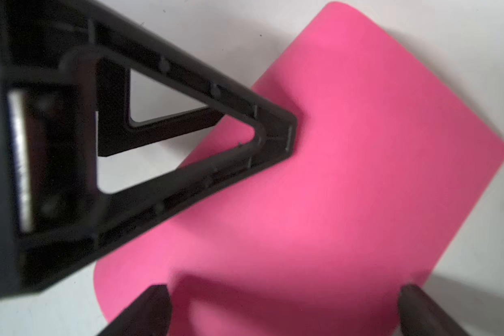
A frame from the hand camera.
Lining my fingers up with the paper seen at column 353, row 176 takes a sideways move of 3 centimeters right.
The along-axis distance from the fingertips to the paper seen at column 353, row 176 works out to 3 centimeters.
